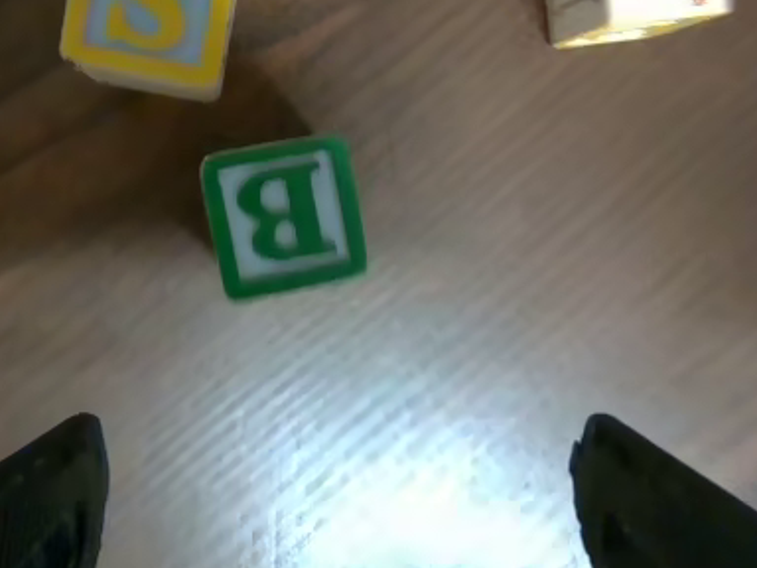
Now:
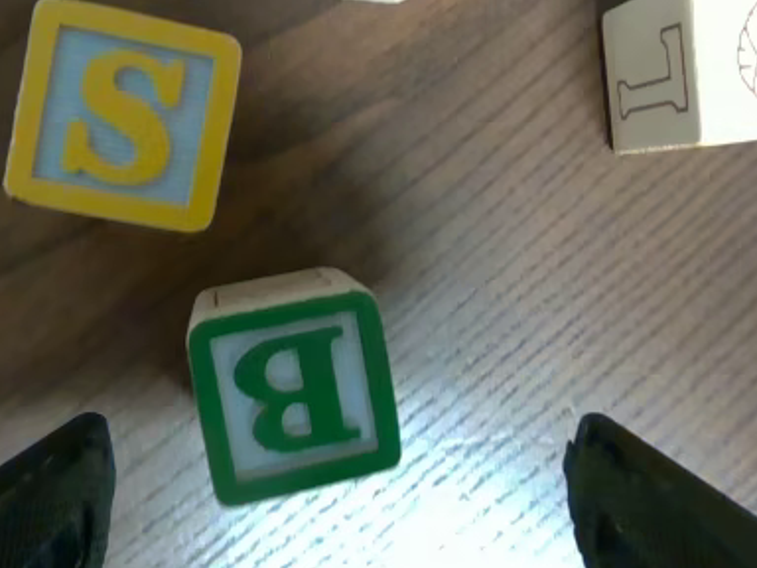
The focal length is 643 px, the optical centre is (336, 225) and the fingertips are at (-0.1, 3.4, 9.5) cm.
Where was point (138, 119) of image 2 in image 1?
out of view
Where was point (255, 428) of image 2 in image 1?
[253, 241]
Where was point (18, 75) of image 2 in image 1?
out of view
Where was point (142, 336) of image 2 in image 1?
[165, 195]
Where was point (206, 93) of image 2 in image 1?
out of view
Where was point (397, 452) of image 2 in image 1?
[364, 261]
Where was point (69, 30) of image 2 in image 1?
out of view
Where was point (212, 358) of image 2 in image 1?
[220, 184]
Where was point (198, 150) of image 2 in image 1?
[207, 24]
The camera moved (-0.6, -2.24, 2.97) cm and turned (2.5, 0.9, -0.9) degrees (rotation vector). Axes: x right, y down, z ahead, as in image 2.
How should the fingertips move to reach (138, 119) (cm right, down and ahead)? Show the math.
Same point in image 1: out of view, so can't triangulate
Estimated depth ≈ 9.1 cm
Right of the camera = (x - centre x) * depth / focal length = (138 - 336) * 9.1 / 643 = -2.8 cm
Down from the camera = (y - centre y) * depth / focal length = (119 - 225) * 9.1 / 643 = -1.5 cm
From the fingertips = (right, down, depth) - fingertips = (-2.8, -1.5, 9.1) - (-0.1, 3.4, 9.5) = (-2.7, -4.9, -0.4) cm
Would the fingertips close on that exact spot? no
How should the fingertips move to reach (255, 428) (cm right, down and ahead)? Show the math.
Same point in image 1: (253, 241)
Lens distortion: small
Without the rotation = (253, 241) rotated by (-2.5, -0.9, 0.9) degrees = (242, 268)
Parallax in y = 268 - 428 = -160 px
Pixels from centre = 268 - 225 = 43 px
Depth = (focal length * move down - pixels from centre * move ahead) / parallax = (643 * (-2.24) - 43 * 2.97) / (-160) = (-1440.32 - 127.71) / (-160) = -1568.03 / (-160) = 9.8 cm
Right of the camera = (x - centre x) * depth / focal length = (255 - 336) * 9.8 / 643 = -1.2 cm
Down from the camera = (y - centre y) * depth / focal length = (428 - 225) * 9.8 / 643 = 3.1 cm
From the fingertips = (right, down, depth) - fingertips = (-1.2, 3.1, 9.8) - (-0.1, 3.4, 9.5) = (-1.1, -0.3, 0.3) cm
Would the fingertips close on that exact spot? yes
